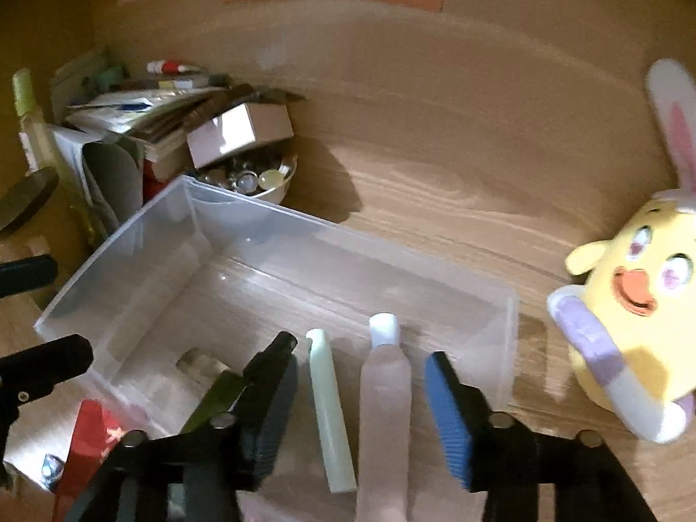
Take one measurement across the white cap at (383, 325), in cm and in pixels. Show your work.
Physical size ≈ 2.2 cm
Opposite edges: (382, 313), (387, 344)
Apparent size = √((387 − 382)² + (344 − 313)²) = 31 px
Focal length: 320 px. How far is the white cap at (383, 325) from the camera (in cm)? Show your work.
Distance from the camera = focal length × physical size / apparent size = 320 × 2.2 / 31 = 22.7 cm
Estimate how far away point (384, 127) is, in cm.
25.1
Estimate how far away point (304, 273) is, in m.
0.237
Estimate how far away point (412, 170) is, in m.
0.273
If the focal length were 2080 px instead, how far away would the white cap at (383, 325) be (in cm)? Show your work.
Distance from the camera = focal length × physical size / apparent size = 2080 × 2.2 / 31 = 147.6 cm
